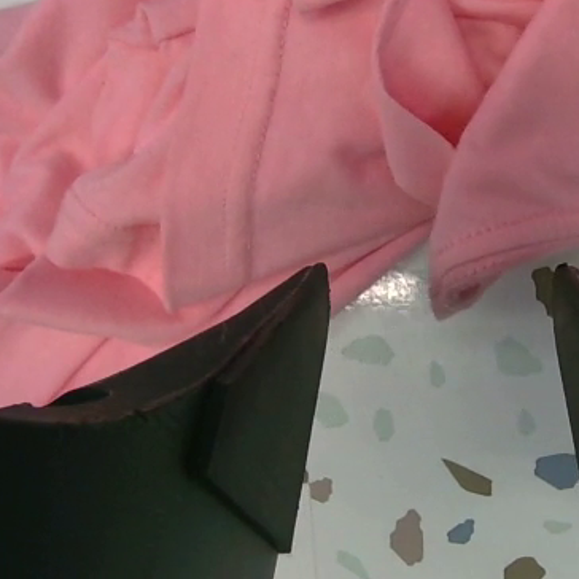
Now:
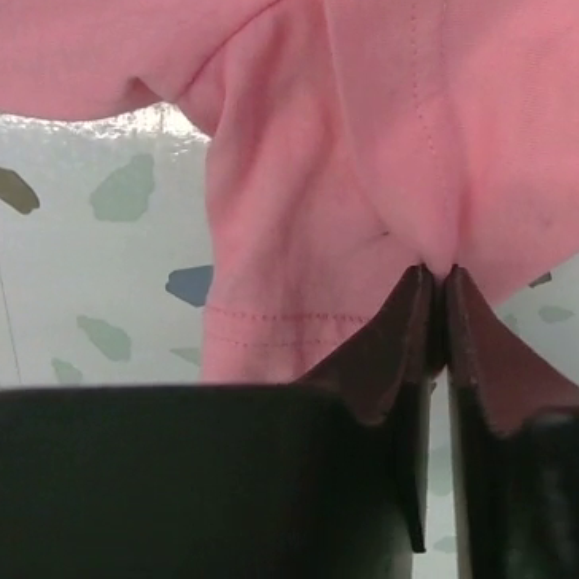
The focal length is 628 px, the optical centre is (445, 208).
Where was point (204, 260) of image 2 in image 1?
out of view
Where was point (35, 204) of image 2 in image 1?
out of view
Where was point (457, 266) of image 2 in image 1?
moved
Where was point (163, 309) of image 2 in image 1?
out of view
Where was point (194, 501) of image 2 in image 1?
on the gripper
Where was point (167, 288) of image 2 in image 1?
out of view
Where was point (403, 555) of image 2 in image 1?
on the gripper
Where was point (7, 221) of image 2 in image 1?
out of view
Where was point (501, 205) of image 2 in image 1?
out of view
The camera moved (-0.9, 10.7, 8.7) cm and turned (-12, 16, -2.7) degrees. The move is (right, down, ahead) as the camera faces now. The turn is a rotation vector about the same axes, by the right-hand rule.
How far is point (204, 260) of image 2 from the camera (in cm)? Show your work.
Same point in image 1: out of view, so can't triangulate
Depth by eye ≈ 15.1 cm
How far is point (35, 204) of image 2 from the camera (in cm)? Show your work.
Same point in image 1: out of view, so can't triangulate
Depth by eye ≈ 14.4 cm
